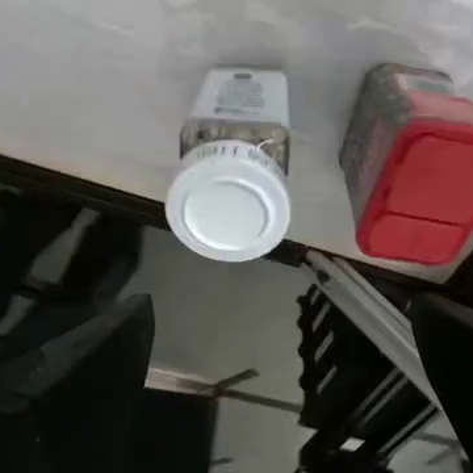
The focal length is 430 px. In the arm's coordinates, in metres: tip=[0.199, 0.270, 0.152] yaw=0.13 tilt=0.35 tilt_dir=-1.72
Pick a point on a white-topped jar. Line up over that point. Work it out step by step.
White-topped jar: pixel (233, 197)
Where the gripper would land: (292, 192)
Error right in the image ~ -0.021 m
Error up in the image ~ -0.001 m
Image right, in the arm's axes = (cos(yaw), sin(yaw)) = (cos(0.13), sin(0.13)) = (0.992, 0.130)
Image up, in the arm's axes = (-sin(yaw), cos(yaw)) = (-0.130, 0.992)
Move = error right * image right + error up * image up = -0.021 * (0.992, 0.130) + (-0.001) * (-0.130, 0.992) = (-0.021, -0.004) m
New position = tip + move = (0.199, 0.270) + (-0.021, -0.004) = (0.178, 0.266) m
Length of the move = sqrt((-0.021)**2 + (-0.004)**2) = 0.021 m
Already lined up (within 0.02 m)? 0.021 >= 0.02, so no
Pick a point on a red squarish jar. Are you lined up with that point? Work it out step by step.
Red squarish jar: pixel (423, 178)
Where the gripper would land: (292, 192)
Error right in the image ~ 0.051 m
Error up in the image ~ -0.005 m (measured in the arm's xy plane; from this camera angle, the point appears above the landing spot)
Image right, in the arm's axes = (cos(yaw), sin(yaw)) = (cos(0.13), sin(0.13)) = (0.992, 0.130)
Image up, in the arm's axes = (-sin(yaw), cos(yaw)) = (-0.130, 0.992)
Move = error right * image right + error up * image up = 0.051 * (0.992, 0.130) + (-0.005) * (-0.130, 0.992) = (0.051, 0.002) m
New position = tip + move = (0.199, 0.270) + (0.051, 0.002) = (0.250, 0.272) m
Length of the move = sqrt(0.051**2 + 0.002**2) = 0.051 m
Lined up (within 0.02 m)? 0.051 >= 0.02, so no
